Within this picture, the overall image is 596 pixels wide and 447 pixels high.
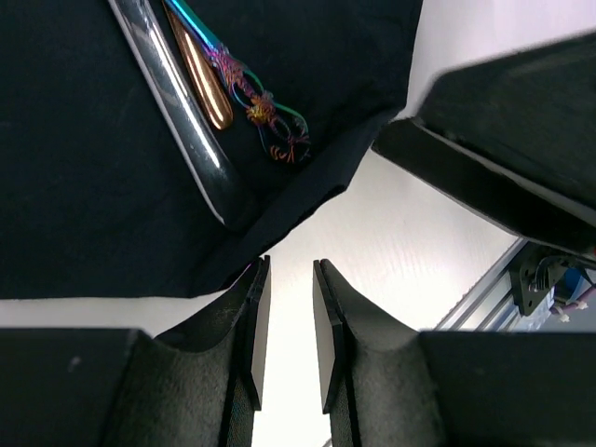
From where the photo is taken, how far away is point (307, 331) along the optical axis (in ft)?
0.691

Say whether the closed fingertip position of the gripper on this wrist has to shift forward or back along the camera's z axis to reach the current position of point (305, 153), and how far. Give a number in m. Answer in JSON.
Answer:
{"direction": "forward", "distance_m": 0.031}

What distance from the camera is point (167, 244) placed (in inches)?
6.03

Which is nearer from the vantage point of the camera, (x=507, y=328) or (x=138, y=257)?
(x=138, y=257)

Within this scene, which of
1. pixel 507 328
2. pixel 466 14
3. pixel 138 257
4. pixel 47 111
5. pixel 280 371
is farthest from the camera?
pixel 507 328

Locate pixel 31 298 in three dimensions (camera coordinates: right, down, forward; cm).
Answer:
(-9.6, 2.6, 13.0)

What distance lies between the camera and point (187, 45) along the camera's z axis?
140 millimetres

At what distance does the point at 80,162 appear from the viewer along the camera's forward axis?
12.9 cm

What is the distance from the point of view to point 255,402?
4.17 inches

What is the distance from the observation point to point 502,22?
25.1 cm

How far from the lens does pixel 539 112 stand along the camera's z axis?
77 millimetres

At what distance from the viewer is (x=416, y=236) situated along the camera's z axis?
0.812 feet

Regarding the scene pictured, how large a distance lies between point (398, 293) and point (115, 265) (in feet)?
0.587

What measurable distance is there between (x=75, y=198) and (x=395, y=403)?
0.129 metres

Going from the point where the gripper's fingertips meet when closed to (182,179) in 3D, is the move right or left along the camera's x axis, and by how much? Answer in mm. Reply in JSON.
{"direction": "left", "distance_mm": 45}

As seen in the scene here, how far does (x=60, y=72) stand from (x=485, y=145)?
0.132 m

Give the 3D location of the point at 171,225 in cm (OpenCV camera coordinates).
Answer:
(-5.3, 0.0, 15.2)

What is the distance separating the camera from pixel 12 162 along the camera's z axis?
119 mm

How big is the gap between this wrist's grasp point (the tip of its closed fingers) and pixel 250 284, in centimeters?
3.5

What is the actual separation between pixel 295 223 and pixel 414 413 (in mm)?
109

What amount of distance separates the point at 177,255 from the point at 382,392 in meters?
0.123

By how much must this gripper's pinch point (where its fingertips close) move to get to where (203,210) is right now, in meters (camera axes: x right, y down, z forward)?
(-0.038, -0.025, 0.010)

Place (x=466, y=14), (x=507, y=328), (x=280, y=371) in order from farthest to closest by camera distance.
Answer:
(x=507, y=328) > (x=466, y=14) > (x=280, y=371)

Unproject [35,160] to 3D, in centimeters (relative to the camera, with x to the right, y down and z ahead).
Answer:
(-8.9, -2.2, 12.2)

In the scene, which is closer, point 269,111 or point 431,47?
point 269,111

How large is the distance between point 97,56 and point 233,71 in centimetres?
5.0

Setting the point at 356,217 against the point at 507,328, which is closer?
the point at 356,217
